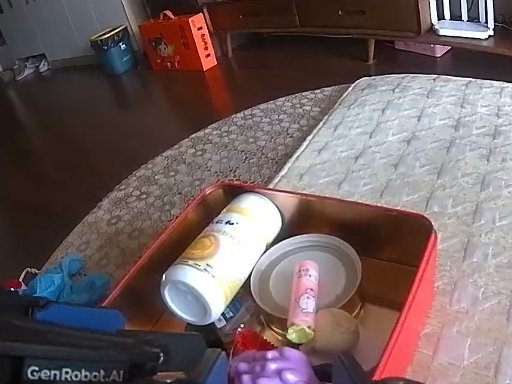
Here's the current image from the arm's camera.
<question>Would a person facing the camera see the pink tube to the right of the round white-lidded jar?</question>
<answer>no</answer>
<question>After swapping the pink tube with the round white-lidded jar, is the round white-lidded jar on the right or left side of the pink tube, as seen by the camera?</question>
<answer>right</answer>
